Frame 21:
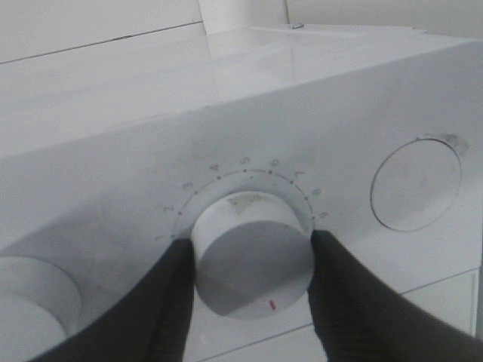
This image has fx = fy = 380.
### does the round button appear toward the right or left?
right

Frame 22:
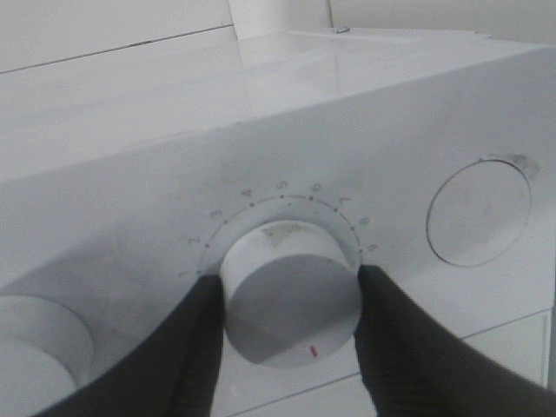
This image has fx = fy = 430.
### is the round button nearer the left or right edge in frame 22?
right

